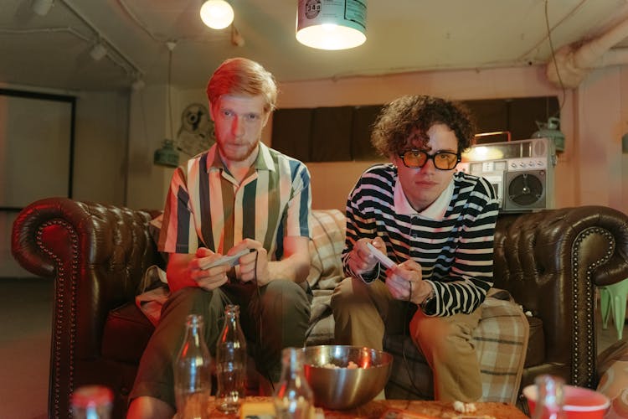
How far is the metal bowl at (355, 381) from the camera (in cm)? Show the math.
Opposite edges: (303, 368), (391, 368)
Actual size ≈ 14.9 cm
Apparent size = 391 - 303 = 88 px
Focal length ≈ 520 px
Distance from the camera = focal length * actual size / apparent size = 520 * 14.9 / 88 = 88.0 cm
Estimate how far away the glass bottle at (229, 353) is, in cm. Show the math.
Opposite edges: (231, 304), (231, 413)
Actual size ≈ 22.1 cm
Apparent size = 413 - 304 = 109 px
Distance from the camera = focal length * actual size / apparent size = 520 * 22.1 / 109 = 105.4 cm
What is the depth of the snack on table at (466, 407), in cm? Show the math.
Opposite edges: (452, 406), (476, 409)
Actual size ≈ 4.2 cm
Apparent size = sqrt((476 - 452)^2 + (409 - 406)^2) = 24 px
Distance from the camera = focal length * actual size / apparent size = 520 * 4.2 / 24 = 91.0 cm
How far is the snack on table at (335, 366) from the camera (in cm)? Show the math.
Opposite edges: (321, 365), (358, 365)
Actual size ≈ 7.2 cm
Apparent size = 358 - 321 = 37 px
Distance from the camera = focal length * actual size / apparent size = 520 * 7.2 / 37 = 101.2 cm
